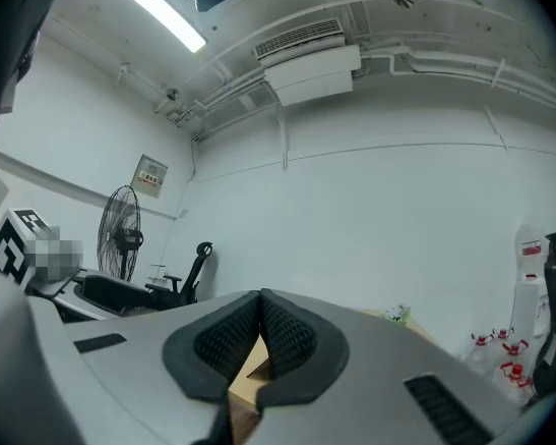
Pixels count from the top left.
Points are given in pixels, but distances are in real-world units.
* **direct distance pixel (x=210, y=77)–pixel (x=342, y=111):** 171.4 centimeters
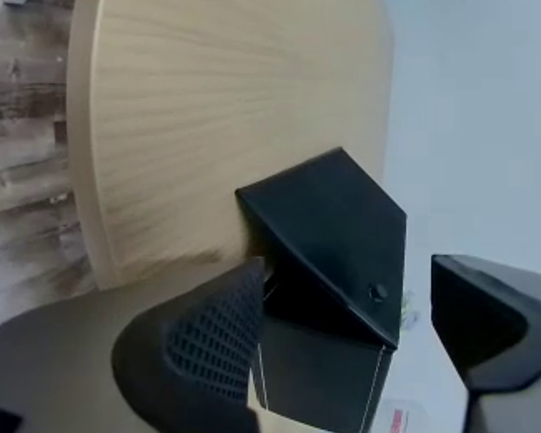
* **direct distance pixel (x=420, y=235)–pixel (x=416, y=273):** 20.8 centimeters
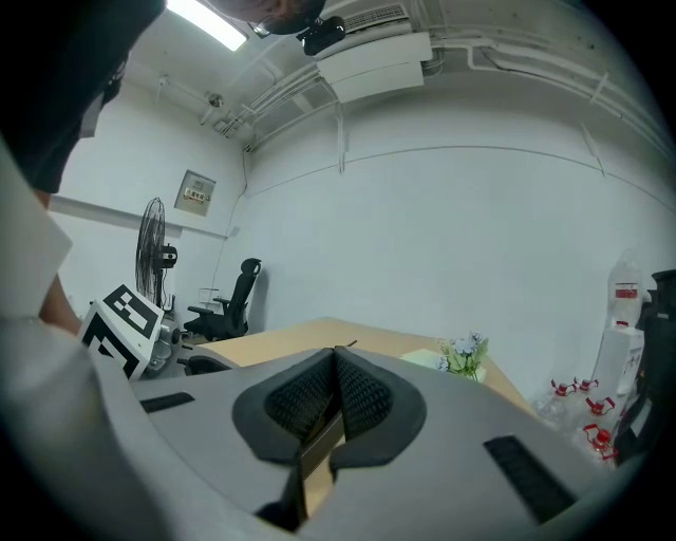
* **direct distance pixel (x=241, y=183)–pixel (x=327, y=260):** 201.5 centimeters
